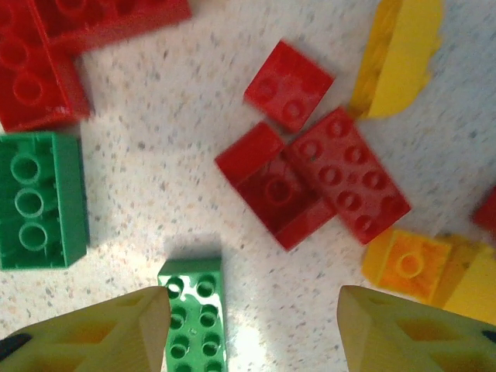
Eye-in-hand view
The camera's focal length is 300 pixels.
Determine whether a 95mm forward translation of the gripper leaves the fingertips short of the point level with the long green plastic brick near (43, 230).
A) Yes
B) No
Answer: B
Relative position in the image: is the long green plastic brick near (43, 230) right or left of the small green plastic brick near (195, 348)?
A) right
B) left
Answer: B
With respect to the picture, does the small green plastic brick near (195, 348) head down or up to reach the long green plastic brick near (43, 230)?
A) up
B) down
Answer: A
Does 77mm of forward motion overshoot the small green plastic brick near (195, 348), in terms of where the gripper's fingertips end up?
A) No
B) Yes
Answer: B
